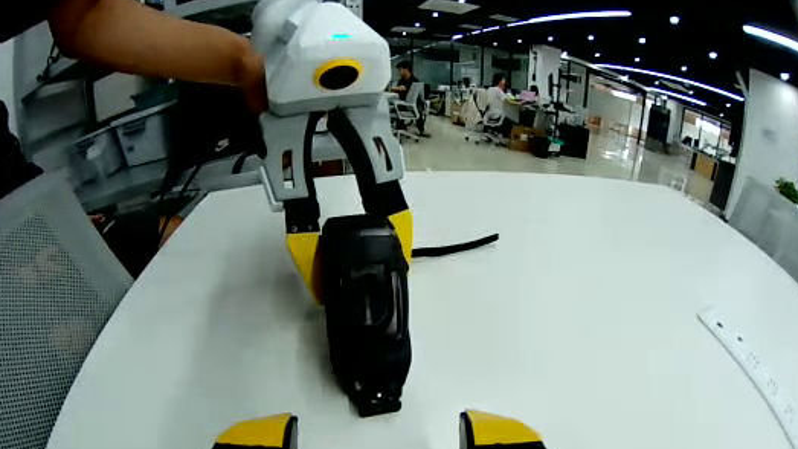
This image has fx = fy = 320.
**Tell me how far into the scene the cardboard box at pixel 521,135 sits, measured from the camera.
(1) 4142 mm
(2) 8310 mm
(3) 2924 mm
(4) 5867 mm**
1

